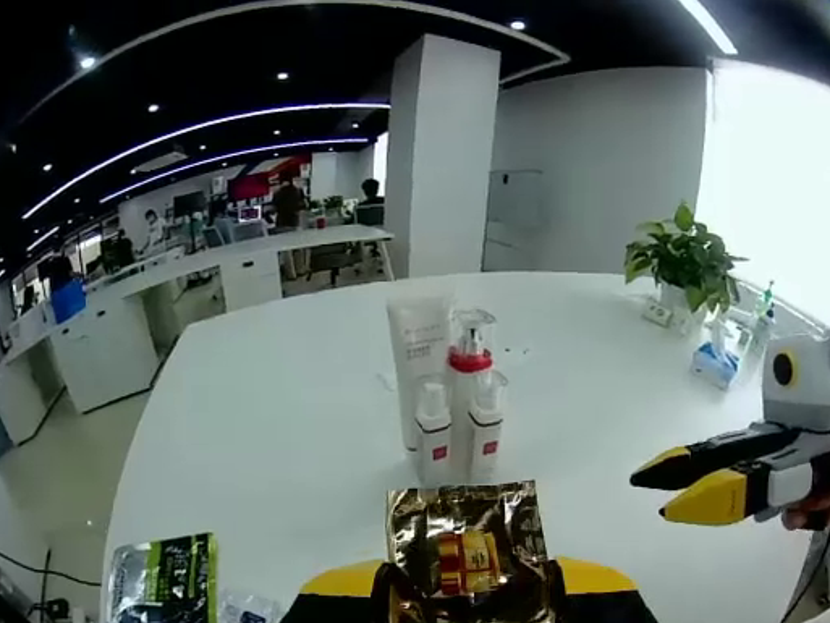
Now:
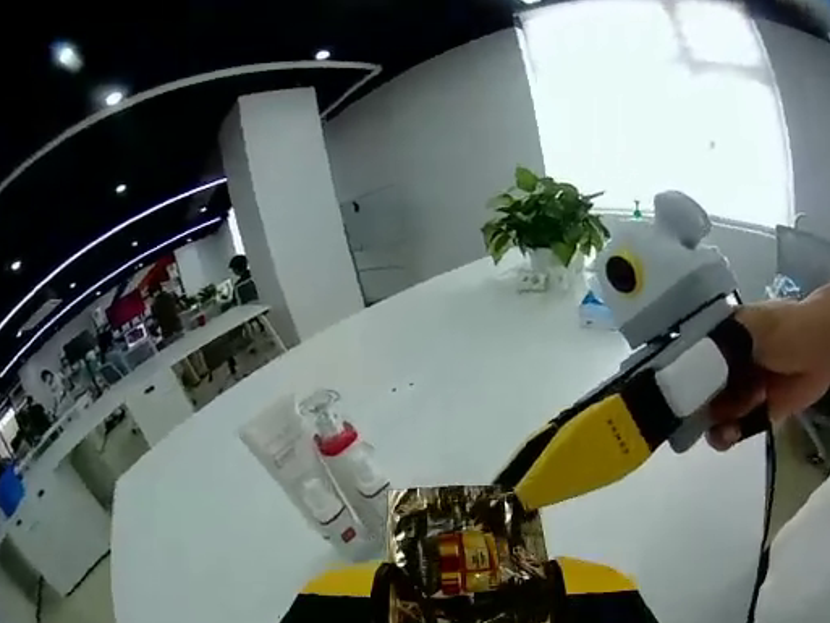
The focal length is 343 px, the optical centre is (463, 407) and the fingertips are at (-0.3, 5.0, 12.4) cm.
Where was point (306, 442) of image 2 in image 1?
[444, 347]
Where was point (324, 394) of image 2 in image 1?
[481, 313]
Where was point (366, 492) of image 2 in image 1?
[479, 419]
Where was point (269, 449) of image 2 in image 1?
[408, 336]
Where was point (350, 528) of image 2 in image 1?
[444, 447]
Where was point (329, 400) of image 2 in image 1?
[482, 321]
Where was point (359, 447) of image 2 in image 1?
[492, 375]
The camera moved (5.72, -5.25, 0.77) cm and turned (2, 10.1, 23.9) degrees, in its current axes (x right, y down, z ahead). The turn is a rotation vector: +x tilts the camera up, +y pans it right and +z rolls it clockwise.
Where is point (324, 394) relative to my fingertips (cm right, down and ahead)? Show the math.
Match in image 1: (481, 313)
Lens distortion: too large to triangulate
Depth by eye: about 30.6 cm
Right of the camera: about -13.2 cm
Down from the camera: about -1.3 cm
From the fingertips = (right, down, depth) - fingertips = (-13.2, -1.3, 30.6) - (-0.3, 5.0, 12.4) = (-12.9, -6.3, 18.2) cm
Between the fingers? no
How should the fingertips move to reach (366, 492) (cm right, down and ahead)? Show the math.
Match in image 1: (479, 419)
Lens distortion: too large to triangulate
Depth by eye: about 30.5 cm
Right of the camera: about -9.1 cm
Down from the camera: about 8.0 cm
From the fingertips = (right, down, depth) - fingertips = (-9.1, 8.0, 30.5) - (-0.3, 5.0, 12.4) = (-8.8, 3.0, 18.1) cm
Between the fingers? no
